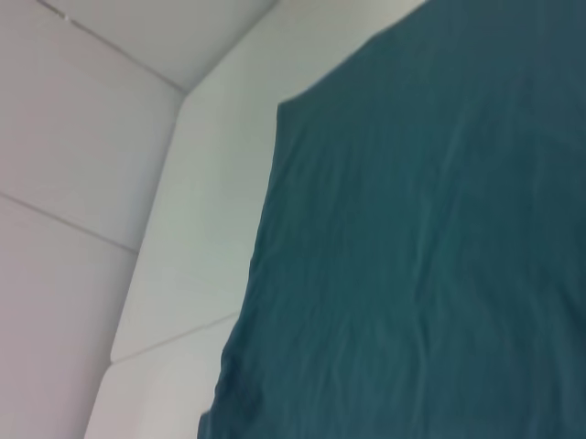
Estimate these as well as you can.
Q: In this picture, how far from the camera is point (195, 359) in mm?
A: 689
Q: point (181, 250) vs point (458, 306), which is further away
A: point (181, 250)
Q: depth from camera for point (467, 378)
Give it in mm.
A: 374
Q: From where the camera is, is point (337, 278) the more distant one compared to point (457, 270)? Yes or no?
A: Yes
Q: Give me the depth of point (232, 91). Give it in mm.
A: 1006
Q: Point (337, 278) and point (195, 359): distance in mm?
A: 257
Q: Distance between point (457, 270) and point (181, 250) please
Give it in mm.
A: 547
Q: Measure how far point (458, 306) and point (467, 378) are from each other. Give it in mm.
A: 53
